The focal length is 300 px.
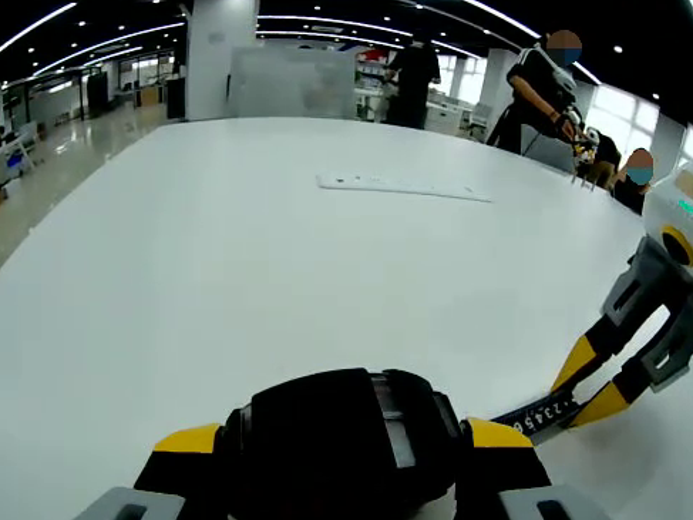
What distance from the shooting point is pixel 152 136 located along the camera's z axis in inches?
26.59

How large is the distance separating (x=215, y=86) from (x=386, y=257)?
529.9 centimetres

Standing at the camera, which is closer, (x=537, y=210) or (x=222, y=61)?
(x=537, y=210)

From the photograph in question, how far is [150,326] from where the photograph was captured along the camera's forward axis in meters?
0.183

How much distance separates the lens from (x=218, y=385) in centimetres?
15.8

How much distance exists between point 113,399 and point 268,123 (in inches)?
32.03

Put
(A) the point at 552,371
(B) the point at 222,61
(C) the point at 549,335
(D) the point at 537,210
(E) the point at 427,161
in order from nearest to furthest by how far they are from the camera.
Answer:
(A) the point at 552,371, (C) the point at 549,335, (D) the point at 537,210, (E) the point at 427,161, (B) the point at 222,61

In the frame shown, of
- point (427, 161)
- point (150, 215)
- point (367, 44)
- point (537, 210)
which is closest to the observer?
point (150, 215)

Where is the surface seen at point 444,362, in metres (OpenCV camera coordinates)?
(0.069, 0.071, 0.193)

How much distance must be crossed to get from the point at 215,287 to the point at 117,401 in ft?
0.396

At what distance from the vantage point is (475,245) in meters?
0.337

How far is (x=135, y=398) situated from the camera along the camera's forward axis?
0.449 feet

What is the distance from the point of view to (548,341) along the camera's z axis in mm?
219

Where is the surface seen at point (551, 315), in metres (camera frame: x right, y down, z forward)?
(0.207, 0.052, 0.249)

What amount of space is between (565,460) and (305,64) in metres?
1.160

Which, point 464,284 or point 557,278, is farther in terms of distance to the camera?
point 557,278

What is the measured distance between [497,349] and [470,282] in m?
0.082

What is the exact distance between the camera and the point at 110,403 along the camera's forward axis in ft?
0.420

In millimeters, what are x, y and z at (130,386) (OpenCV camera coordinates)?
(-139, 76, 142)

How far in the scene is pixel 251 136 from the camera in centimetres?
64.2

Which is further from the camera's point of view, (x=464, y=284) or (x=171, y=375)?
(x=464, y=284)

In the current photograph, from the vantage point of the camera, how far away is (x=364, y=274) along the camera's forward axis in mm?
263

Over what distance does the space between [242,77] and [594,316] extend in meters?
1.114
